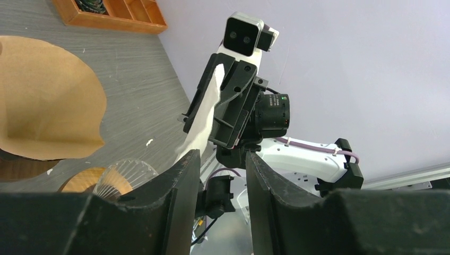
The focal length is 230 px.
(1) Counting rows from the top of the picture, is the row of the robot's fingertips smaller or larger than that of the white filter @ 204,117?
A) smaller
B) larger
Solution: B
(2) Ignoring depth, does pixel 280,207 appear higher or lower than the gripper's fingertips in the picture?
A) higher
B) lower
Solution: B
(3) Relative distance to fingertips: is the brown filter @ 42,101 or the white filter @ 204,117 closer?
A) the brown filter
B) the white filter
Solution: B
